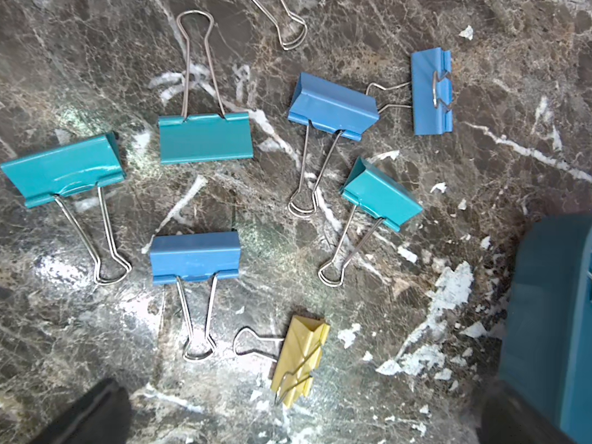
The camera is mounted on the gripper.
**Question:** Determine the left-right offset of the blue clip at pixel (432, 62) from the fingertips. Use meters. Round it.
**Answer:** 0.08 meters to the right.

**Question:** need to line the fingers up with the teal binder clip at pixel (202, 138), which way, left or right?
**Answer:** Left.

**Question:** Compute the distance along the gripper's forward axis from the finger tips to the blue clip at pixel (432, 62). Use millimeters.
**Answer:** 180 millimeters.

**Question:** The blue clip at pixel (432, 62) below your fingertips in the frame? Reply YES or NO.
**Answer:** NO.

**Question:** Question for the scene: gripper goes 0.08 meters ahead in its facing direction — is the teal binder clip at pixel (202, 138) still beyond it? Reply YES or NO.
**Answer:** YES.

